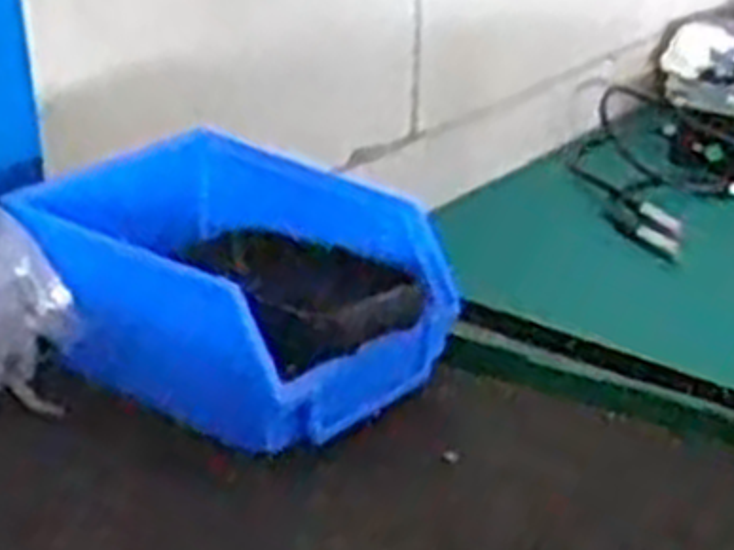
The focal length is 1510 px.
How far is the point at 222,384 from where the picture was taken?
0.545m

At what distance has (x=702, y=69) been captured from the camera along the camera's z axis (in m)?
1.251

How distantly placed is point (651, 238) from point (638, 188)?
0.061 metres

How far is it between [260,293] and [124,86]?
256 mm

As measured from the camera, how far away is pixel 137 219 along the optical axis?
628mm

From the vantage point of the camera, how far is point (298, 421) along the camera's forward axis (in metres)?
0.531

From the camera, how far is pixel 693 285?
1.012 metres

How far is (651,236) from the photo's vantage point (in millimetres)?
1063

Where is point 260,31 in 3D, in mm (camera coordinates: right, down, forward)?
(-60, -141, 907)

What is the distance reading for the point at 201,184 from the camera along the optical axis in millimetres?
628

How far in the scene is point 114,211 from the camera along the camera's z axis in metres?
0.625

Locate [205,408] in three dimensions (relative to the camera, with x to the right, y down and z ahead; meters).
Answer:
(-0.057, 0.048, 0.552)

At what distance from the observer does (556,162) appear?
1.120 meters

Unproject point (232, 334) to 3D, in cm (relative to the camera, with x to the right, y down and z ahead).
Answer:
(-4.6, 2.1, 53.6)

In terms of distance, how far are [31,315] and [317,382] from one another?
11.4 cm
